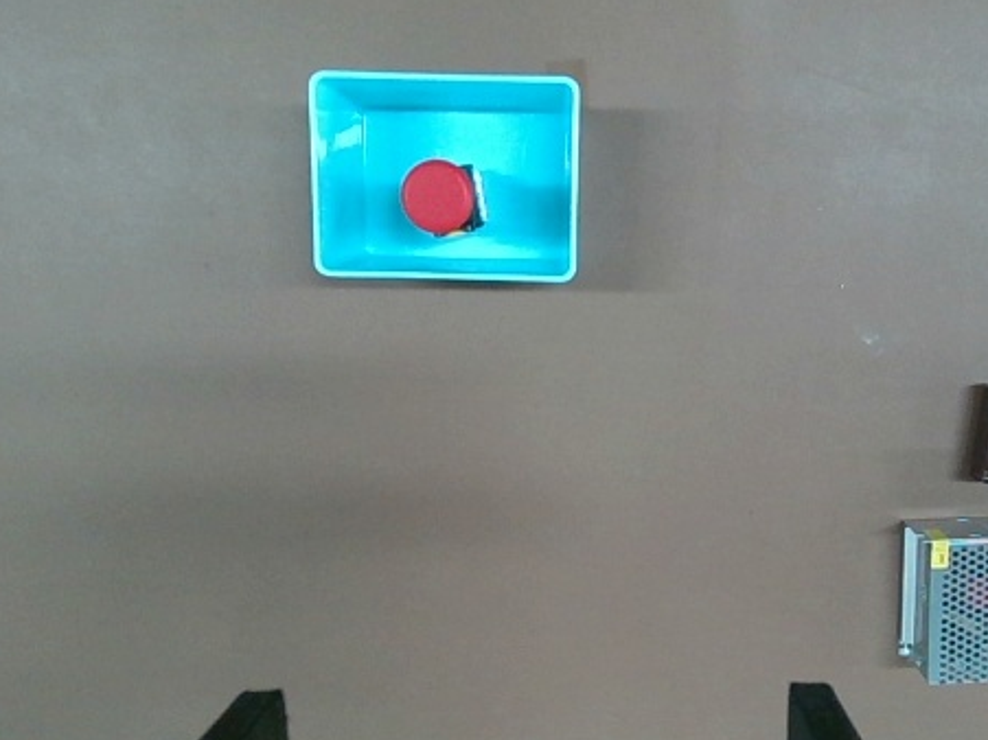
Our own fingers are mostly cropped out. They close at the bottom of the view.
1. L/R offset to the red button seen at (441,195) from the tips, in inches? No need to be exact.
3 inches to the left
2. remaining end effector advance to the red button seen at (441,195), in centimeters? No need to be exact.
30 centimeters
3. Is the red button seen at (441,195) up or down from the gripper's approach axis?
up
